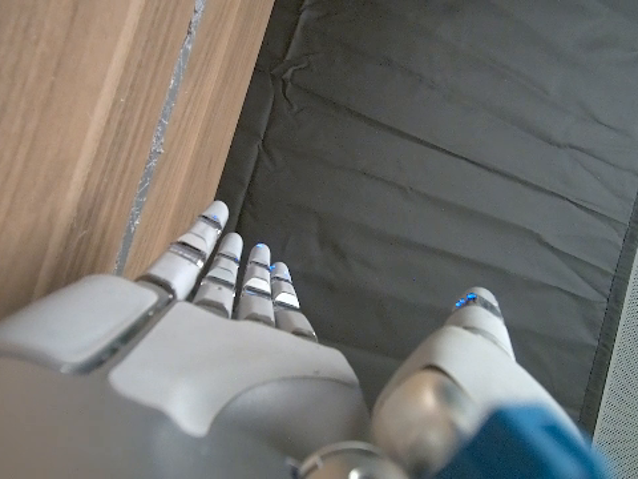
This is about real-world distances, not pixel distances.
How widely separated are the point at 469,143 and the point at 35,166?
0.635 meters

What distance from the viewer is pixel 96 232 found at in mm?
205

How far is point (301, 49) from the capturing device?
0.549m

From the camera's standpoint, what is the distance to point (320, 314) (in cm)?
53.0

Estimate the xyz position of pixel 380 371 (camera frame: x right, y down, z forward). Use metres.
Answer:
(0.112, 0.224, 0.542)

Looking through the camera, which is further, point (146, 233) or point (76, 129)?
point (146, 233)

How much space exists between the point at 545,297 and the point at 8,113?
76.6 cm

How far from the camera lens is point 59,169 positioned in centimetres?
15.7

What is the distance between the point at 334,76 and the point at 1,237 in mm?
533

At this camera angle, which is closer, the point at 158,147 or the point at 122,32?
the point at 122,32

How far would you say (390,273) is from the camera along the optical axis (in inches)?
21.80

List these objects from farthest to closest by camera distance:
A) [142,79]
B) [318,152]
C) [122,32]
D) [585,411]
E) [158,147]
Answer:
[585,411] → [318,152] → [158,147] → [142,79] → [122,32]

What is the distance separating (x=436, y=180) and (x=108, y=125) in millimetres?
529

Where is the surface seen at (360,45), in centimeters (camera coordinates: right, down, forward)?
(7.6, -33.0, 56.6)

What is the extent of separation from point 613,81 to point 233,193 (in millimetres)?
793

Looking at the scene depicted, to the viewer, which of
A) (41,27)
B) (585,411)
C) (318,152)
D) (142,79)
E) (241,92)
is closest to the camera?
(41,27)

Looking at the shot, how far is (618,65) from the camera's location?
0.649 meters

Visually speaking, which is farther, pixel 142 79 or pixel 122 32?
pixel 142 79

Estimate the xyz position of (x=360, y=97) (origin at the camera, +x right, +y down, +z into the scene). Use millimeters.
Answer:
(76, -240, 561)

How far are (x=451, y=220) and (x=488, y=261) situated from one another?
0.105 m

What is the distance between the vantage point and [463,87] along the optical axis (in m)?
0.594

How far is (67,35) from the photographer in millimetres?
141

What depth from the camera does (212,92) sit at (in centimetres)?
35.7
